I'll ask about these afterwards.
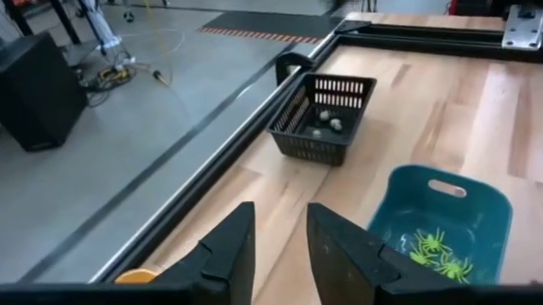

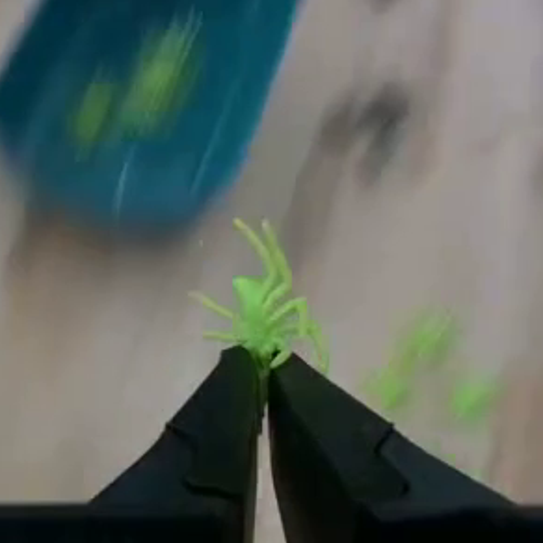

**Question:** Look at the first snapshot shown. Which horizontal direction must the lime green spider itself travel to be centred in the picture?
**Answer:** Left.

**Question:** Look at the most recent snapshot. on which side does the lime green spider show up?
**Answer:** Left.

